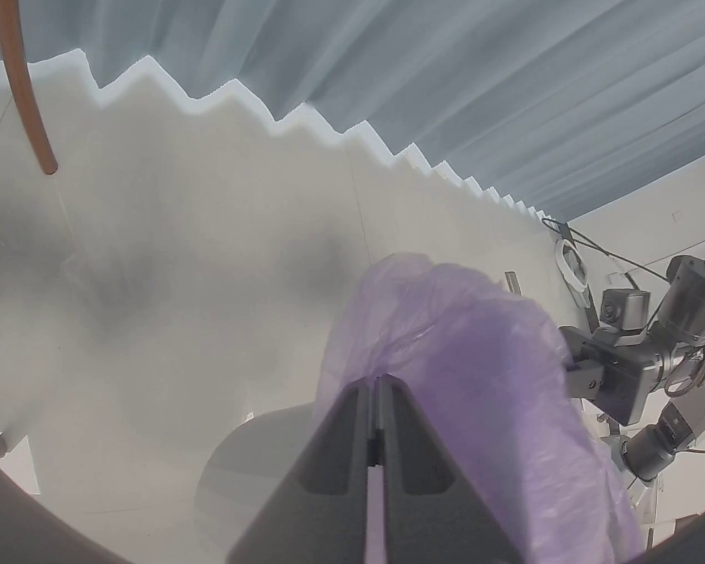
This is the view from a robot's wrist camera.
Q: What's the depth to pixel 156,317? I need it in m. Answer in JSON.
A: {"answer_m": 0.403}
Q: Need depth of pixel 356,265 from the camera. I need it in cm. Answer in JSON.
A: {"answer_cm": 67.5}
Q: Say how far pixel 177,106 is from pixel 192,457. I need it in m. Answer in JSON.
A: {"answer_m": 0.647}
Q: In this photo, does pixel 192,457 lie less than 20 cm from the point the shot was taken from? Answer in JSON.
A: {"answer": false}
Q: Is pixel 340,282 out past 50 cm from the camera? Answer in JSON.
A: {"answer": true}
